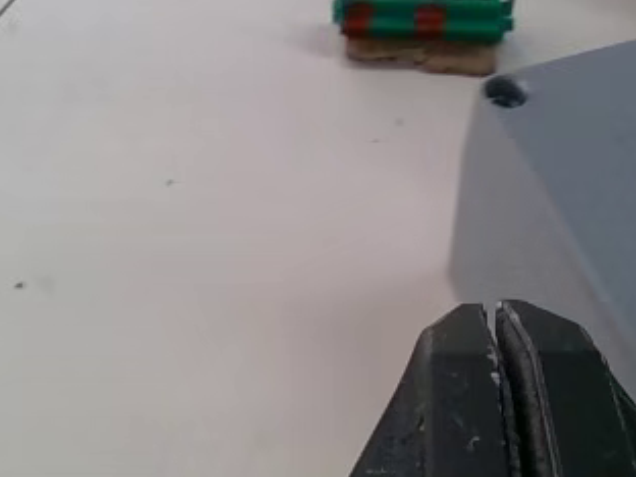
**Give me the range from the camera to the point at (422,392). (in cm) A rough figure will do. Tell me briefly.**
The point at (422,392) has a depth from the camera of 7 centimeters.

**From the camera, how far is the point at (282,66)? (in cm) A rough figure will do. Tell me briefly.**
The range from the camera to the point at (282,66) is 22 centimeters.

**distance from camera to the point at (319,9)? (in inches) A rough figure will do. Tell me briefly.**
The point at (319,9) appears at a camera distance of 9 inches.

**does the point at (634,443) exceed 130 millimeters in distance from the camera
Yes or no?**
no

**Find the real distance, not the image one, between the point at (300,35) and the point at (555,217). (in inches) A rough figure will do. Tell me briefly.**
The distance of the point at (300,35) from the point at (555,217) is about 5 inches.

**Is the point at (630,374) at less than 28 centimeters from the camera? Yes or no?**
yes

